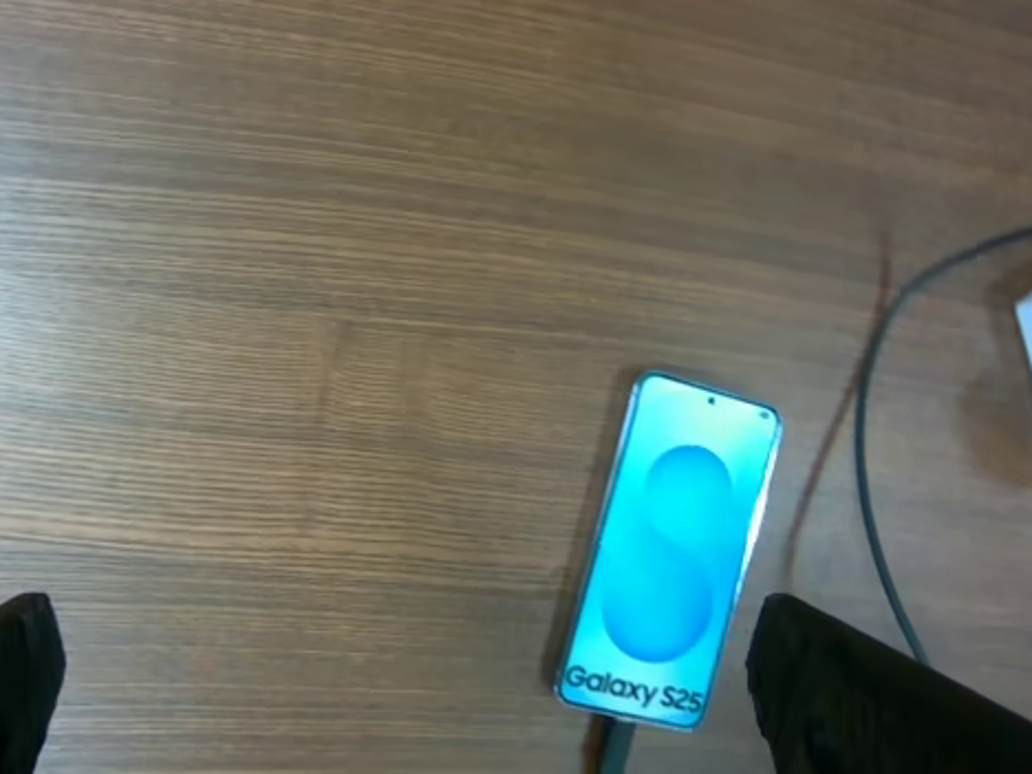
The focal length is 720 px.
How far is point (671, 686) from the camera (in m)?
0.308
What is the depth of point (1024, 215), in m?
0.348
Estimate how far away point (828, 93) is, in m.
0.329
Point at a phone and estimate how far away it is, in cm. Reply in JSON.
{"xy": [700, 442], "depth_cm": 30.9}
